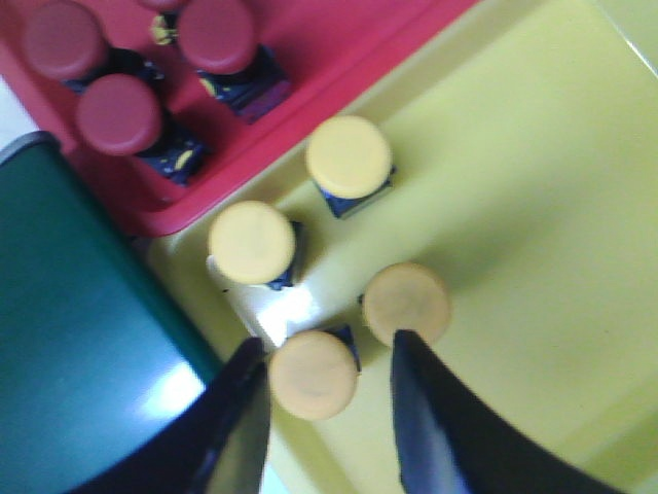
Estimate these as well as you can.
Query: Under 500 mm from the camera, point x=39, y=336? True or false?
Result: True
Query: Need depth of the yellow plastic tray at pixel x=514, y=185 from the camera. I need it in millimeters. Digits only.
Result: 293
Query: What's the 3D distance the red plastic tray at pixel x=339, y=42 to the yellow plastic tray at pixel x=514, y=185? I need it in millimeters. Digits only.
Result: 134
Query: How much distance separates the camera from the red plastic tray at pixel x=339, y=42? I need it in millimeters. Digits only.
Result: 306
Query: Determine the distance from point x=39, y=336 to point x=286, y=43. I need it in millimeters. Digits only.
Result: 208
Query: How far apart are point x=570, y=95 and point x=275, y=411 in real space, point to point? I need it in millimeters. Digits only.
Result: 243
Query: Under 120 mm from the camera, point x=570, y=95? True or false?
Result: False
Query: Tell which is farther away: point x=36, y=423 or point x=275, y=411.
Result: point x=275, y=411
